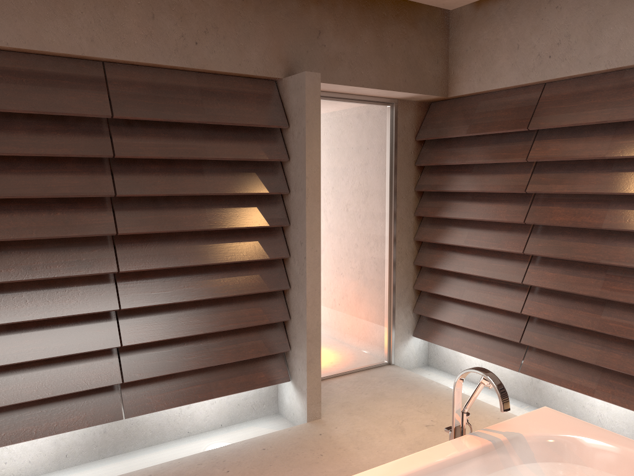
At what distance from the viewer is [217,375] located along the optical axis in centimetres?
312

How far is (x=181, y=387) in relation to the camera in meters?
3.00

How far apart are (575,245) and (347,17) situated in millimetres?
1938

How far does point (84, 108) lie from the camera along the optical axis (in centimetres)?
259

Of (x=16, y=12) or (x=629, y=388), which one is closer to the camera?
(x=16, y=12)

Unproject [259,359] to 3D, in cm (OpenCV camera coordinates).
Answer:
(-35, 72, 329)

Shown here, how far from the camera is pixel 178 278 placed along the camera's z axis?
2.96 meters

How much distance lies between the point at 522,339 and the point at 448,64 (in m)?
1.97

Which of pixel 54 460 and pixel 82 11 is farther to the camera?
pixel 54 460

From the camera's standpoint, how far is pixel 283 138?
3248 mm

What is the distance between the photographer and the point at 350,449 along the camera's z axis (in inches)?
114

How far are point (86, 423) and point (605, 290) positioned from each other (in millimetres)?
2793

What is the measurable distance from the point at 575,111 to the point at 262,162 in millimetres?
1800

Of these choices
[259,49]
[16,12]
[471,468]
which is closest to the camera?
[471,468]

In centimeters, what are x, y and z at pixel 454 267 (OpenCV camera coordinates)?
(98, 21, 390)

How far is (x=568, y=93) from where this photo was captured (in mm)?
3206

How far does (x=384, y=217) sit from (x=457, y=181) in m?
0.59

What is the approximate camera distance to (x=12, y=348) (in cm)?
253

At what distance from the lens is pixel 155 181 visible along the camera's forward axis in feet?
9.25

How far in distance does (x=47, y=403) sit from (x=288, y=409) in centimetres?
137

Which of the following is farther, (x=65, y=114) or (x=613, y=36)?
(x=613, y=36)

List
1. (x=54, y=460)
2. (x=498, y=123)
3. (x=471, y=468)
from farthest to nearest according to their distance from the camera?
(x=498, y=123) > (x=54, y=460) > (x=471, y=468)

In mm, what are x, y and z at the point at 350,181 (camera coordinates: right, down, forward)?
(235, -401, 3890)
